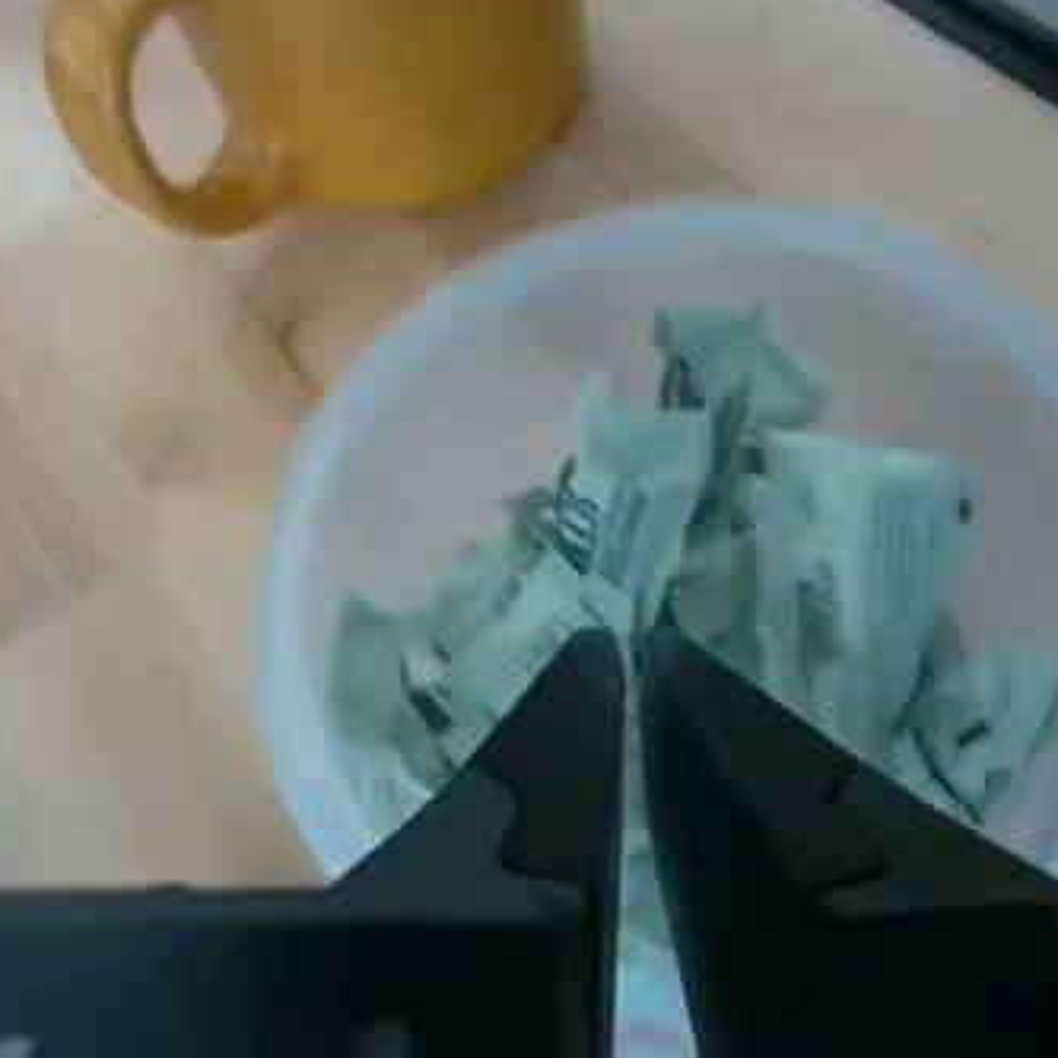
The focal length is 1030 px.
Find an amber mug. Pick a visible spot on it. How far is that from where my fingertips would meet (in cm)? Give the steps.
Where the fingertips would meet: pixel (631, 675), depth ≈ 11.0 cm
Amber mug: pixel (344, 49), depth ≈ 21.7 cm
Ahead = object depth - fingertip depth = 21.7 - 11.0 = 10.7 cm
Right of the fingertips ≈ -5.1 cm
Down from the fingertips ≈ -11.3 cm
Straight-line distance = √(ahead² + right² + down²) = √(10.7² + (-5.1)² + (-11.3)²) = 16.4 cm
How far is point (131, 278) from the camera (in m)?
0.267
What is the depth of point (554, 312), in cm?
14.5
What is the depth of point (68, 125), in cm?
21.1
